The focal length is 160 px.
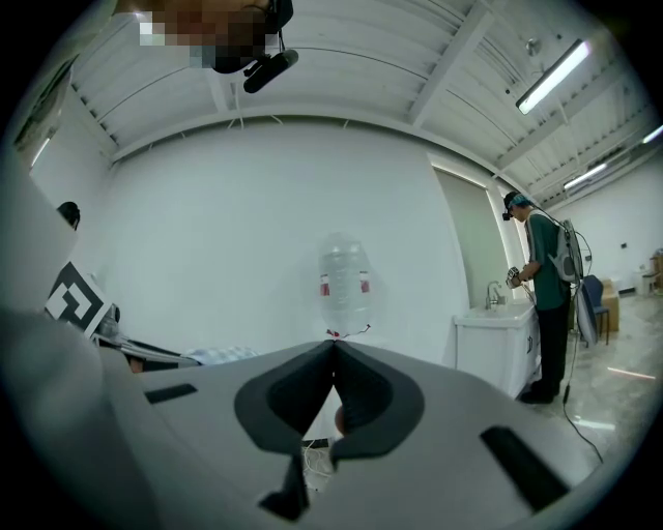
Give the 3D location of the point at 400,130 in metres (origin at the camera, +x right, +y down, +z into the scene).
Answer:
(0.719, -1.474, 1.331)

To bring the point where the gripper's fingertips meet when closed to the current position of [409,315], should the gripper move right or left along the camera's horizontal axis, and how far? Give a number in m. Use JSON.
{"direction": "right", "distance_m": 0.522}

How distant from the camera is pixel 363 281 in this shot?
72.6 centimetres

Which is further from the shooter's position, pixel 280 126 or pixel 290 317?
pixel 280 126

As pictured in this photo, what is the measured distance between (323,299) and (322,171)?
0.979 meters

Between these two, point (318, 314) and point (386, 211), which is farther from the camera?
point (386, 211)

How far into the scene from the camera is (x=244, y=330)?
802mm

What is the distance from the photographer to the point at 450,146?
4.700 ft

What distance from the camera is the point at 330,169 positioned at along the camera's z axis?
114.0 centimetres

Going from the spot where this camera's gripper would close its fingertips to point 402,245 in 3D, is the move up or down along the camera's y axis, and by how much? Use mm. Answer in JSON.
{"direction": "up", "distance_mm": 193}

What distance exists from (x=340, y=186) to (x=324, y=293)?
2.701ft

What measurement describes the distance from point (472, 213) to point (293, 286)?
7.509ft

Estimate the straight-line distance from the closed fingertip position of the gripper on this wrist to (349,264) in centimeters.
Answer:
64.0

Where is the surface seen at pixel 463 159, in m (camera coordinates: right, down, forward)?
(1.893, -1.548, 1.649)

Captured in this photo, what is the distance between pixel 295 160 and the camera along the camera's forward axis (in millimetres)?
1107

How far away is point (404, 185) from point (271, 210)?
3.699 ft

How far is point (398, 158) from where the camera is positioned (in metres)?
1.321

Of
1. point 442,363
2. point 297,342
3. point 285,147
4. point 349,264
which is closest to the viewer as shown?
point 349,264

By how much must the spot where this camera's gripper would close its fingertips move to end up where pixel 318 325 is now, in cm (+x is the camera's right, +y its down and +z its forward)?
(-8.9, 30.5, 77.6)

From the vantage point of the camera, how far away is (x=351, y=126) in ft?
4.366

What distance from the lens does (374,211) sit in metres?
1.115

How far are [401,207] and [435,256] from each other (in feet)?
1.582

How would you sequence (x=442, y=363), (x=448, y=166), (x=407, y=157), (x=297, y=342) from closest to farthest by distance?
1. (x=297, y=342)
2. (x=442, y=363)
3. (x=407, y=157)
4. (x=448, y=166)

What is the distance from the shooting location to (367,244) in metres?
1.044

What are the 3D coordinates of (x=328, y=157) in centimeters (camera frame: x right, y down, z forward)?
(-5.1, -90.2, 116.6)

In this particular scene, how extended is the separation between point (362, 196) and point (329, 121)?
102.7 cm
